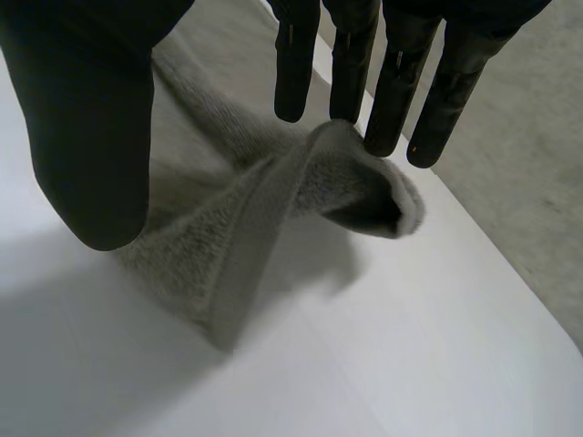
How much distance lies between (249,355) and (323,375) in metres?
0.047

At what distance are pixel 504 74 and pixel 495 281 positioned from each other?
0.344 metres

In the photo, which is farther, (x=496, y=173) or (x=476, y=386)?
(x=496, y=173)

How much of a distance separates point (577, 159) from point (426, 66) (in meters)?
0.285

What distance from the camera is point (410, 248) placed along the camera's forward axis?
363 millimetres

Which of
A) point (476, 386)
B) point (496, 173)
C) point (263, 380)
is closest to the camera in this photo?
point (263, 380)

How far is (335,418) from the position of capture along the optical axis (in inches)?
7.22

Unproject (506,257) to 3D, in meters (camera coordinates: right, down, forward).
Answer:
(0.387, 0.074, 0.631)

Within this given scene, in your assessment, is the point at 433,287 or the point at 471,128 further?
the point at 471,128

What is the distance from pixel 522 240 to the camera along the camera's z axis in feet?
2.015

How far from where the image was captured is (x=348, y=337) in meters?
0.225

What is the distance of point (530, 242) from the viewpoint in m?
0.608

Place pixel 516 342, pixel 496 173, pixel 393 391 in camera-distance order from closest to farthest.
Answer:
pixel 393 391 → pixel 516 342 → pixel 496 173

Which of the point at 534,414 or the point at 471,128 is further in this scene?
the point at 471,128

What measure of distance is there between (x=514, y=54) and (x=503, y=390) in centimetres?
51.5

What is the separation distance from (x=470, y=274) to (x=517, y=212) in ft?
0.844

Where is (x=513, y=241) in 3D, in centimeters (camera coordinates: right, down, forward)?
(39.3, 4.6, 62.2)

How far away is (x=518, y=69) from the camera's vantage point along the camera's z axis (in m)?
0.571

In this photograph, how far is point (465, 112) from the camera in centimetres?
62.4

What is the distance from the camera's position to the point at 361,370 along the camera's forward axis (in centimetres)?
21.5

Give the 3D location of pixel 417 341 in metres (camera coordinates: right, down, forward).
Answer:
(0.098, 0.096, 0.271)

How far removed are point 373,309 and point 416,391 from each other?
0.195ft

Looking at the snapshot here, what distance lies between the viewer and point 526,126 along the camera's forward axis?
1.902ft
